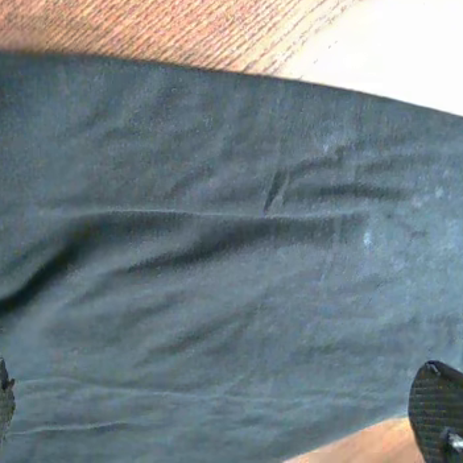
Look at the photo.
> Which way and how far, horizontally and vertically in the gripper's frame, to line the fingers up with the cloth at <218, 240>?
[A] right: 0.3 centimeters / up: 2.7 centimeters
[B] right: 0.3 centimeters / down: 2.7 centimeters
[B]
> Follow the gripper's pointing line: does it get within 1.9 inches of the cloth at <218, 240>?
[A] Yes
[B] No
[A]
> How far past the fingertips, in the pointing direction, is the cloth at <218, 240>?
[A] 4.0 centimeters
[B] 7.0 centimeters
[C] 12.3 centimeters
[C]
